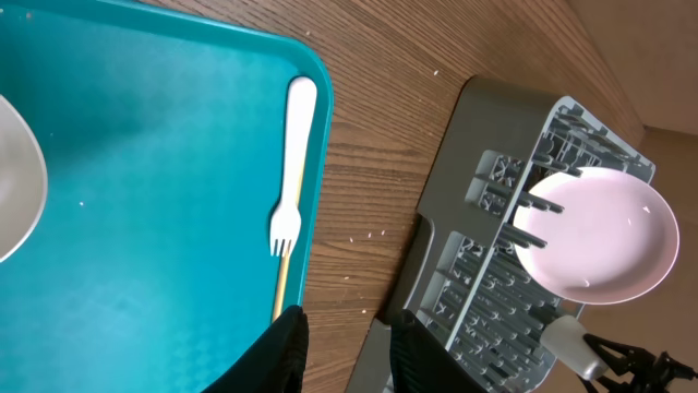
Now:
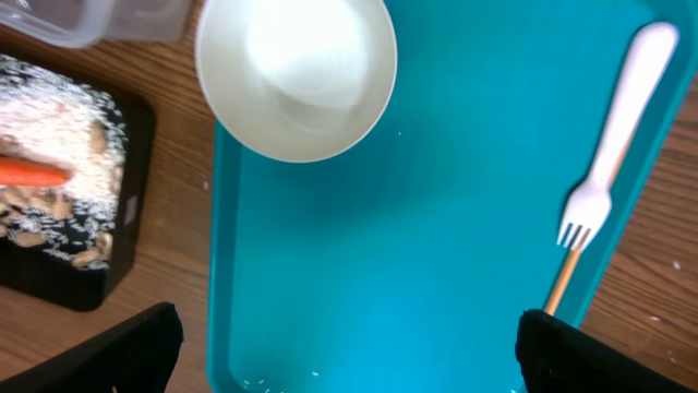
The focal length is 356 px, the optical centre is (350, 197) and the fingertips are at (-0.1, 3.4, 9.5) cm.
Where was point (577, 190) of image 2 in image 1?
[275, 212]
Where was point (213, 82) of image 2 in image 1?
out of view
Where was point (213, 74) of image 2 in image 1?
out of view
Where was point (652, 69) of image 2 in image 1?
[307, 113]
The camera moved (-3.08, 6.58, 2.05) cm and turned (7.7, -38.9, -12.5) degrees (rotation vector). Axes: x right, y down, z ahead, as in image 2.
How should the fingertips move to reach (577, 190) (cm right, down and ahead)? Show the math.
Match in image 1: (275, 212)
Lens distortion: small
Without the rotation = (275, 212) rotated by (-7.7, 38.9, 12.5) degrees = (522, 277)
Shift in y = 277 - 190 = 87 px
Pixels from centre = 277 - 197 = 80 px
Depth = (focal length × move down - pixels from centre × move ahead) / shift = (356 × 6.58 - 80 × 2.05) / 87 = (2342.48 - 164) / 87 = 2178.48 / 87 = 25.0 cm
Right of the camera ≈ 16.1 cm
Down from the camera ≈ -0.5 cm
From the fingertips = (right, down, depth) - fingertips = (16.1, -0.5, 25.0) - (-0.1, 3.4, 9.5) = (16.2, -3.9, 15.5) cm
Would the fingertips close on that exact spot? no
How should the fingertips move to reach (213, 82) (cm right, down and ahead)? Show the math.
Match in image 1: out of view, so can't triangulate
Depth by eye ≈ 21.2 cm
Right of the camera = (x - centre x) × depth / focal length = (213 - 350) × 21.2 / 356 = -8.2 cm
Down from the camera = (y - centre y) × depth / focal length = (82 - 197) × 21.2 / 356 = -6.8 cm
From the fingertips = (right, down, depth) - fingertips = (-8.2, -6.8, 21.2) - (-0.1, 3.4, 9.5) = (-8.1, -10.2, 11.7) cm
Would the fingertips close on that exact spot? no
